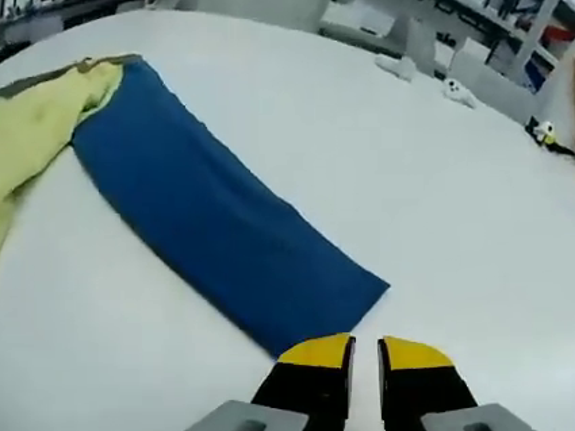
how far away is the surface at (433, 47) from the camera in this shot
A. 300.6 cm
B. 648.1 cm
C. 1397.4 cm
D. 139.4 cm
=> D
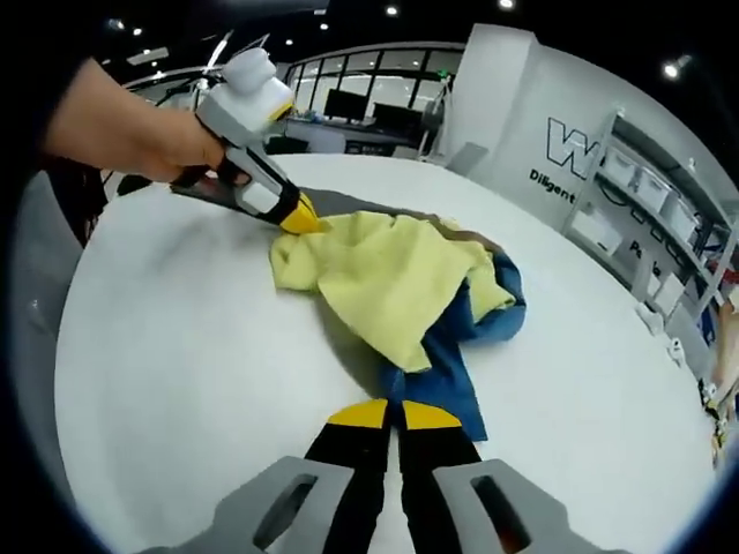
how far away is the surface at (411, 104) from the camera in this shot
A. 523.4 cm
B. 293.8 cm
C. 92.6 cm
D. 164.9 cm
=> B
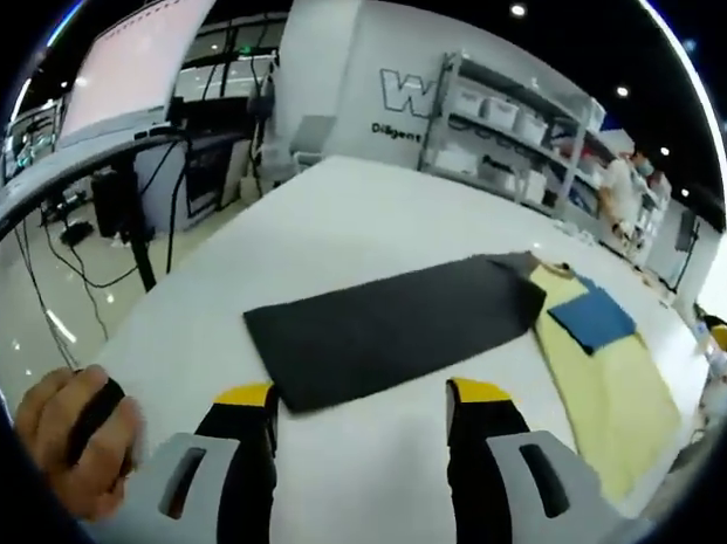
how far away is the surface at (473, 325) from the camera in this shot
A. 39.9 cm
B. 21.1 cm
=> B
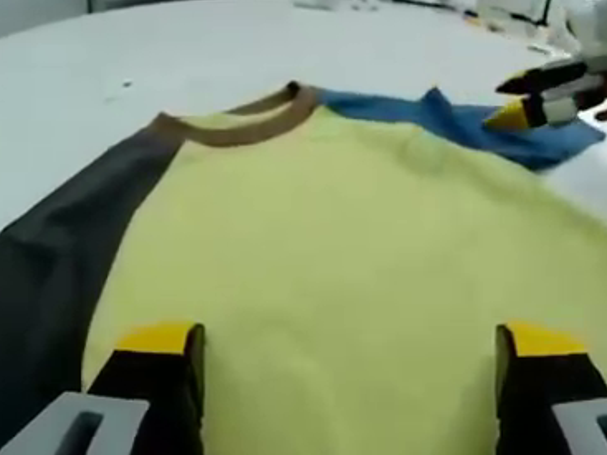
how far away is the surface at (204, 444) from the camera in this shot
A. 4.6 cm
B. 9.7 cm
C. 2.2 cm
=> B
